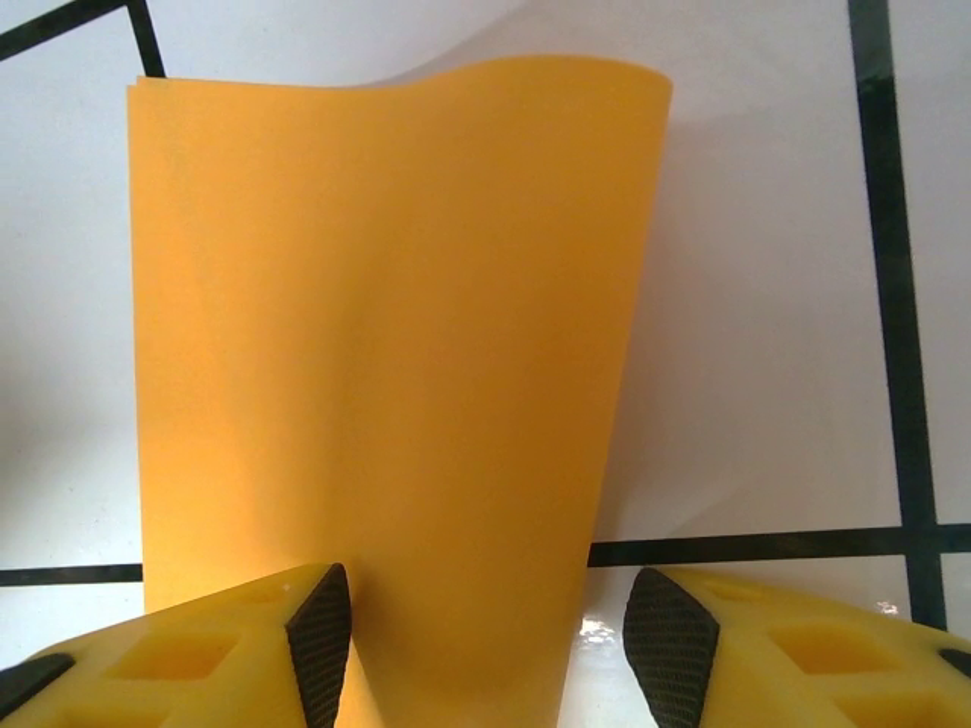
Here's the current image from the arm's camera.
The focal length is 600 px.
For the fingertips to be even with the orange paper at column 386, row 276, the arm must advance 2.0 cm.
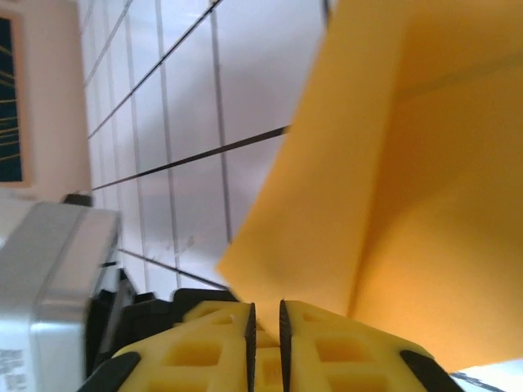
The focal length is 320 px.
For the fingertips to be even with the orange-yellow paper at column 420, row 189, the arm must advance 3.9 cm.
